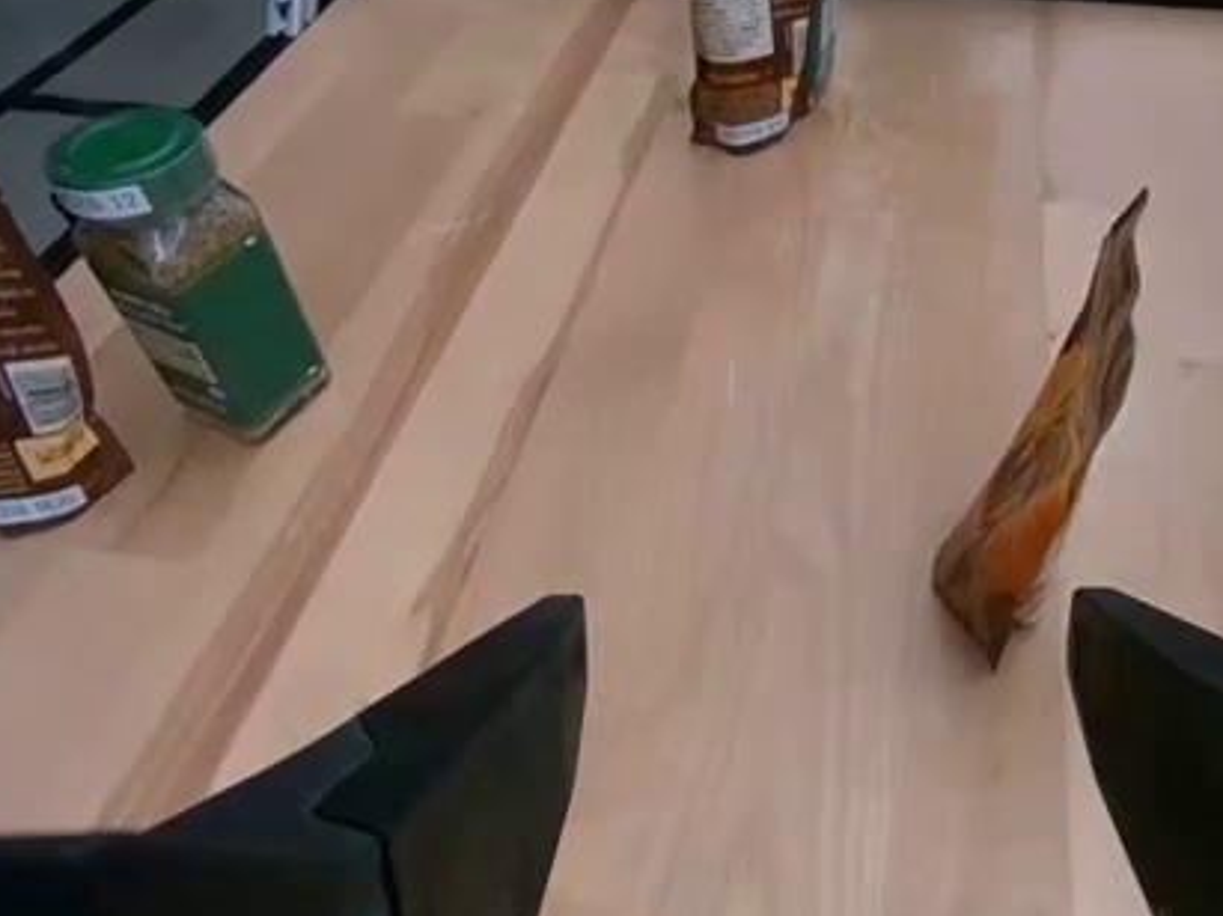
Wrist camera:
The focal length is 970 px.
Query: The green-lidded jar at pixel (x=168, y=227) — how long is it?
a) 10.9 centimeters
b) 16.4 centimeters
Result: a) 10.9 centimeters
Query: How far does the green-lidded jar at pixel (x=168, y=227) lie from the point of view of this shot?
a) 28.6 centimeters
b) 15.2 centimeters
Result: a) 28.6 centimeters
Query: I'm wondering whether the green-lidded jar at pixel (x=168, y=227) is less wide than 7 centimeters.
a) Yes
b) No
Result: a) Yes
